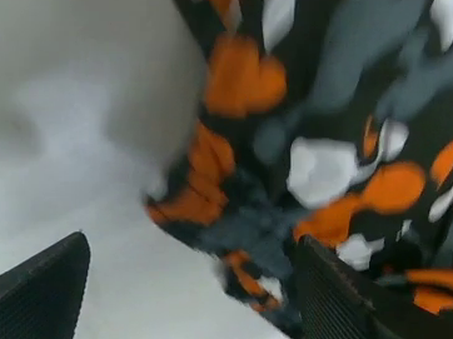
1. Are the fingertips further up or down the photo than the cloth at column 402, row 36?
Down
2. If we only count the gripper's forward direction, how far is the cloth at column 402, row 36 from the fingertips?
Approx. 3.7 centimetres
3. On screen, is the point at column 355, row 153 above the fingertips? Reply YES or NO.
YES
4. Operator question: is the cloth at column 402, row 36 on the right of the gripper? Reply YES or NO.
YES
